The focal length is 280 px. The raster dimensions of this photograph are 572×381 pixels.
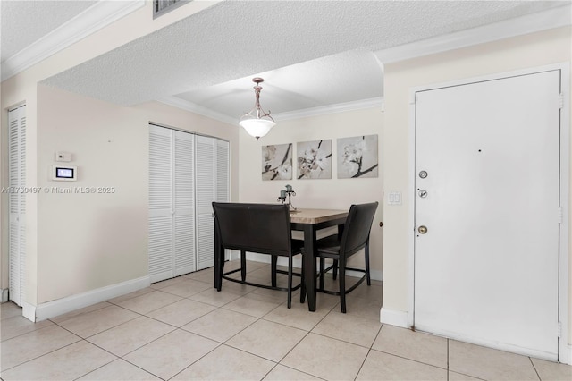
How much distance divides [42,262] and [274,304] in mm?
2144

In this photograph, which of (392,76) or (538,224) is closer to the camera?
(538,224)

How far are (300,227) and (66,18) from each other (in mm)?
2501

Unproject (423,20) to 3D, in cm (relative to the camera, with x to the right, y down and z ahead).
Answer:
(78, -97, 157)

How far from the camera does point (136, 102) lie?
9.69ft

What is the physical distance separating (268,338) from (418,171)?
1.77 metres

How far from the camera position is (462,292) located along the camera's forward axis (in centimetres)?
206

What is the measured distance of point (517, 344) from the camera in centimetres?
189

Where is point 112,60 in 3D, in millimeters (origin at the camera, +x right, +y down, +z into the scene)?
(-1269, -950, 2021)

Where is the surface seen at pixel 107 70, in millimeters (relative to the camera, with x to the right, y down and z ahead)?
(-1409, -950, 2188)

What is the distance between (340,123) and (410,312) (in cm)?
254

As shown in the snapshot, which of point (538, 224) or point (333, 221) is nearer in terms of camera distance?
point (538, 224)

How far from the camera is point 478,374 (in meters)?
1.69

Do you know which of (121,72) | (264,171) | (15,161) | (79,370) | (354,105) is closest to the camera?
(79,370)

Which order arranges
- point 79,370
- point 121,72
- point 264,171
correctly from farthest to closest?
1. point 264,171
2. point 121,72
3. point 79,370

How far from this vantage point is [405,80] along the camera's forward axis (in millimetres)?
2273

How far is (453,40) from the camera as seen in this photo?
2037mm

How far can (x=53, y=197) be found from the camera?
254 cm

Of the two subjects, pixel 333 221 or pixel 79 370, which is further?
pixel 333 221

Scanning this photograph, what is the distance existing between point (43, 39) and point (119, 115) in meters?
0.89

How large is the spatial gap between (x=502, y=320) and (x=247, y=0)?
258cm

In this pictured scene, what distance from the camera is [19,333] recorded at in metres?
2.21

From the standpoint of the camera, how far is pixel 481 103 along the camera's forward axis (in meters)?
2.00
